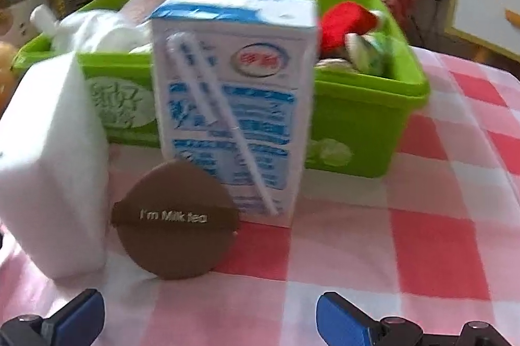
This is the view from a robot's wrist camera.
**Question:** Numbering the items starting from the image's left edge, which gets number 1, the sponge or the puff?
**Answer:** the sponge

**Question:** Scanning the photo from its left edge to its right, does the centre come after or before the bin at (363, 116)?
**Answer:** before

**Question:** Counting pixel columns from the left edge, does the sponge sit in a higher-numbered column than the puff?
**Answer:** no

